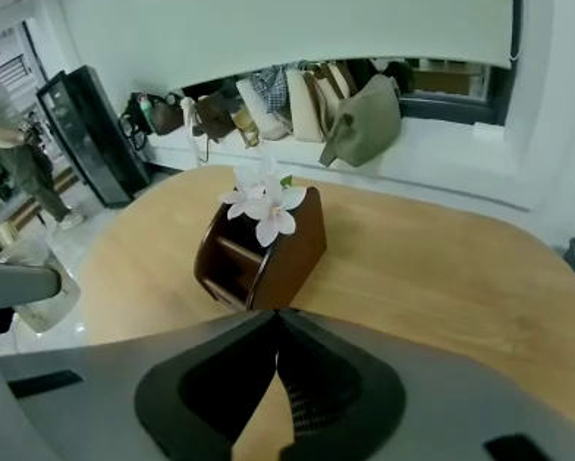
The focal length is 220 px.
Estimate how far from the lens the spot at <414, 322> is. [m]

0.241 meters.

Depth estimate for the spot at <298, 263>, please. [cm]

27.3 centimeters.

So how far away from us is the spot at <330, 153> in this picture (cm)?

59.8 centimeters.

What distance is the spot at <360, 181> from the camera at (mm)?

724 millimeters.

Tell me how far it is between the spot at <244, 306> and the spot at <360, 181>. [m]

0.617 meters.

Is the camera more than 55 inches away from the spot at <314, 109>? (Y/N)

N.

